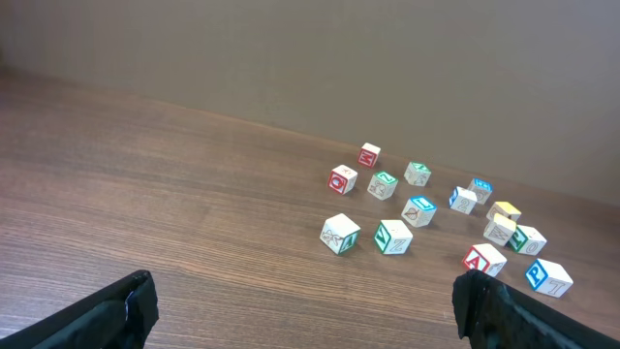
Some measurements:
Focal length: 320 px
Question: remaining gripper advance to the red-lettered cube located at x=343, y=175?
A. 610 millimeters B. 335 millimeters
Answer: B. 335 millimeters

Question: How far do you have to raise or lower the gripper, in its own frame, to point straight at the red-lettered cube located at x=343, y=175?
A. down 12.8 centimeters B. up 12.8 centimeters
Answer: A. down 12.8 centimeters

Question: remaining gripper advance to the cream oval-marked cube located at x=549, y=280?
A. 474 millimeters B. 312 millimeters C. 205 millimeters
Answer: C. 205 millimeters

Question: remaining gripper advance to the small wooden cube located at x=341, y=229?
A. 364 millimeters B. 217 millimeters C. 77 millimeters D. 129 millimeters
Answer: B. 217 millimeters

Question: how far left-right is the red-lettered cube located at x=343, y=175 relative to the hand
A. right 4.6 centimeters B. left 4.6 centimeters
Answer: A. right 4.6 centimeters

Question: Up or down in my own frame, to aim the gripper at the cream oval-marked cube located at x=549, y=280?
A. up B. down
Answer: B. down

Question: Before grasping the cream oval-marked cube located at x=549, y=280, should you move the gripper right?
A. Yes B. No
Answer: A. Yes

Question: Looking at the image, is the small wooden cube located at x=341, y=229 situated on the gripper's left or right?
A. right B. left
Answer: A. right

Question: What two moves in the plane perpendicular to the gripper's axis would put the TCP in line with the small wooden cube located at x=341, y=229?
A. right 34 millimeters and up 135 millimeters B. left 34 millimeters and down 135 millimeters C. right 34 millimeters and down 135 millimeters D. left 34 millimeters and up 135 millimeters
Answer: C. right 34 millimeters and down 135 millimeters

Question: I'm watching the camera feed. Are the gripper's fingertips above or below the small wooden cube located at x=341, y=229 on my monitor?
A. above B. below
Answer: B. below

